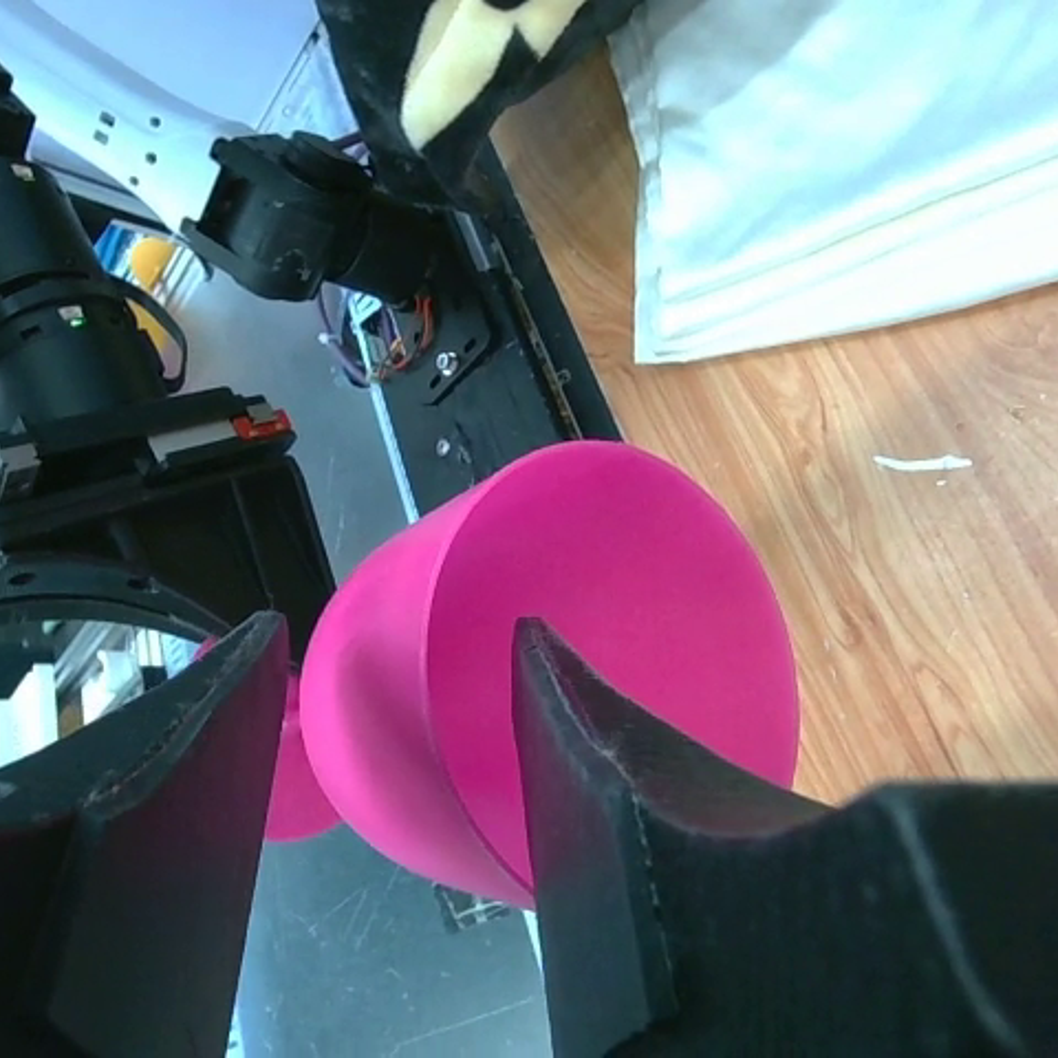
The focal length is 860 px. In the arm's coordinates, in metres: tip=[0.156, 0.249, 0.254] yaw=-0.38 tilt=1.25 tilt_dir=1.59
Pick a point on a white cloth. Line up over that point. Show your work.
White cloth: pixel (865, 164)
Spot straight below the gripper: (654, 651)
Offset right in the picture ≈ 0.005 m
Offset up in the picture ≈ 0.188 m
Picture right, in the arm's axes = (cos(yaw), sin(yaw)) = (cos(-0.38), sin(-0.38)) = (0.929, -0.371)
Picture up, in the arm's axes = (-sin(yaw), cos(yaw)) = (0.371, 0.929)
Move = offset right × picture right + offset up × picture up = 0.005 × (0.929, -0.371) + 0.188 × (0.371, 0.929) = (0.074, 0.173) m
New position = tip + move = (0.156, 0.249) + (0.074, 0.173) = (0.230, 0.422) m
Length of the move = √(0.074² + 0.173²) = 0.188 m
Already lined up (within 0.02 m)? 0.188 ≥ 0.02, so no
